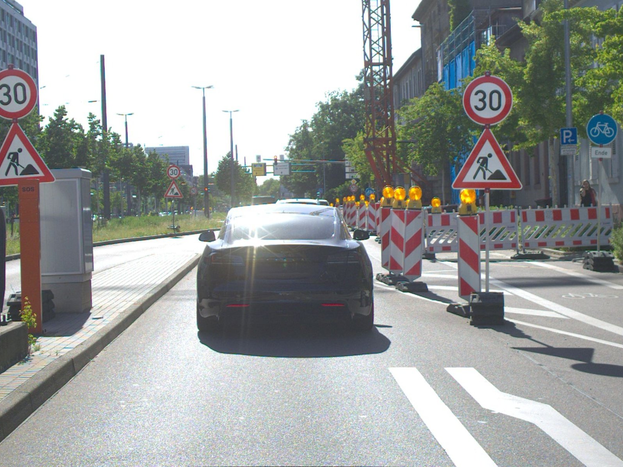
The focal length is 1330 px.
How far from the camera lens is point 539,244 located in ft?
98.5

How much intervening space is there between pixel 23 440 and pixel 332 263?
592 cm

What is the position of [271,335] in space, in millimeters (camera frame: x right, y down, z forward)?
(-440, 1123, 14845)

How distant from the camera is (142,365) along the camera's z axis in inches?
482

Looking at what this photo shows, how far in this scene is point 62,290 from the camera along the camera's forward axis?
16.1m

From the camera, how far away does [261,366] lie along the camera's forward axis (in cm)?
1216

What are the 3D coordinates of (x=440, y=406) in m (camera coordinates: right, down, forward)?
(0.96, 1.27, 9.92)

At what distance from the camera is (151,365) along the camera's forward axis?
12235 millimetres

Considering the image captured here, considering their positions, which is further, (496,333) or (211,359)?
(496,333)

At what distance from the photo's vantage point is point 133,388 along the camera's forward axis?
1078 cm

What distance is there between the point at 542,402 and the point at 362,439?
2.24 metres

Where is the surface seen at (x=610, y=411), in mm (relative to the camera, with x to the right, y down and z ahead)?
(2185, 1297, 9788)

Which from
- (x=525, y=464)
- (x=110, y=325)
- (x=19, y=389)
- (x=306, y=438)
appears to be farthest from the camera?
(x=110, y=325)

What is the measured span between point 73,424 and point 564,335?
307 inches

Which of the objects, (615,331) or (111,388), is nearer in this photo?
(111,388)

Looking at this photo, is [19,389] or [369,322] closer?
[19,389]

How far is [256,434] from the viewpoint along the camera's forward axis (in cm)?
868

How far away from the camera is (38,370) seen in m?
10.6

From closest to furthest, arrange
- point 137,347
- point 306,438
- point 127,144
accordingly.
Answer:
point 306,438
point 137,347
point 127,144

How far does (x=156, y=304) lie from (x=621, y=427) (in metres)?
9.75

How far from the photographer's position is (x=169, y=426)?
8953 mm

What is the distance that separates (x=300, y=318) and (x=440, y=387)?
3.12m

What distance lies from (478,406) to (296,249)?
167 inches
